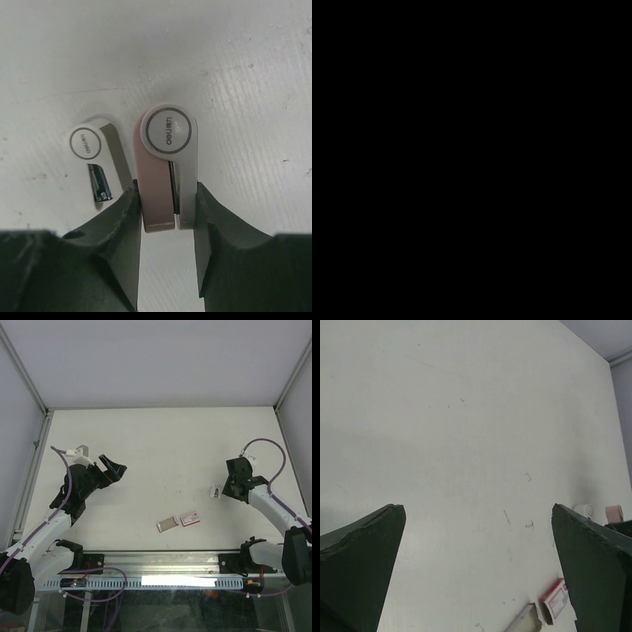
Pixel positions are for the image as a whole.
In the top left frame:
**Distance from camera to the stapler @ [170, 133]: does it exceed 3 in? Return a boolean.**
True

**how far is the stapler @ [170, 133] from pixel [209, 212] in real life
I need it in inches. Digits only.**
1.6

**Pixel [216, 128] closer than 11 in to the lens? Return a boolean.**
True

